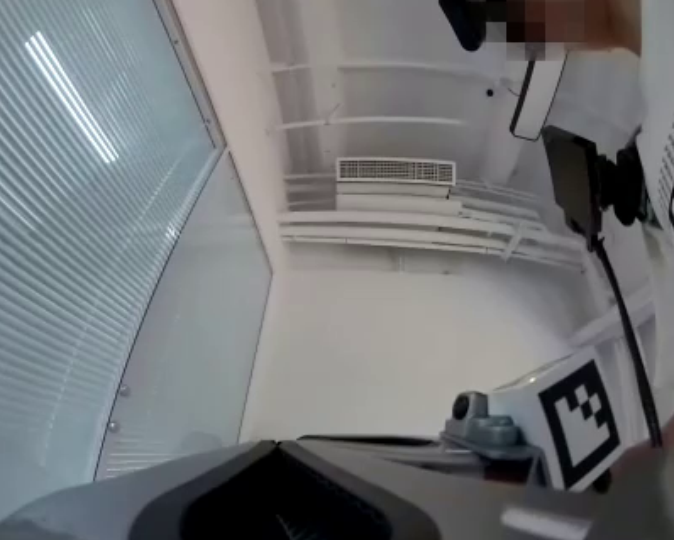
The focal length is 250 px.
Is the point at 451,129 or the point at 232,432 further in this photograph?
the point at 451,129

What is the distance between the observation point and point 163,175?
0.75m

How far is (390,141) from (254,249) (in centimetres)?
162.7

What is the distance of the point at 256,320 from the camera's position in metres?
1.77

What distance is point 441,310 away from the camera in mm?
2314

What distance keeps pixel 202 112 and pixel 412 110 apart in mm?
1824

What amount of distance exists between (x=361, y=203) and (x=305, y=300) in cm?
95.1

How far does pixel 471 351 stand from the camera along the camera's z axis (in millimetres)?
2089

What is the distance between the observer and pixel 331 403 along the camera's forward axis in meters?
1.70

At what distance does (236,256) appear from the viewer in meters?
1.39

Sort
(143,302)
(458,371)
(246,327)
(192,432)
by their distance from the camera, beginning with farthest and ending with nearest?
(458,371) > (246,327) > (192,432) > (143,302)

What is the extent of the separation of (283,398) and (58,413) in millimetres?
1521

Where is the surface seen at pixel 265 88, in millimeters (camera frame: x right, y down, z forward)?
(-486, -1456, 1793)

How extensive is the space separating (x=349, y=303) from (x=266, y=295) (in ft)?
2.39

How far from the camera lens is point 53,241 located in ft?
1.14

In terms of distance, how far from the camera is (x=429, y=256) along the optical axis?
8.939ft

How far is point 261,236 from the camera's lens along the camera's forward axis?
1804 millimetres

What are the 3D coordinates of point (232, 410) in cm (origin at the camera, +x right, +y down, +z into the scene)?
(-60.2, 85.8, 131.0)

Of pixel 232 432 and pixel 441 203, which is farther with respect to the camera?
pixel 441 203

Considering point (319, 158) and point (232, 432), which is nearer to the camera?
point (232, 432)

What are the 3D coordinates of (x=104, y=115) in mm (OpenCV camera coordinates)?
(-586, -454, 464)

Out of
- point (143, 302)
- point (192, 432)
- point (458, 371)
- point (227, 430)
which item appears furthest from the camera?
point (458, 371)

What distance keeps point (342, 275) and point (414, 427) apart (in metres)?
1.42
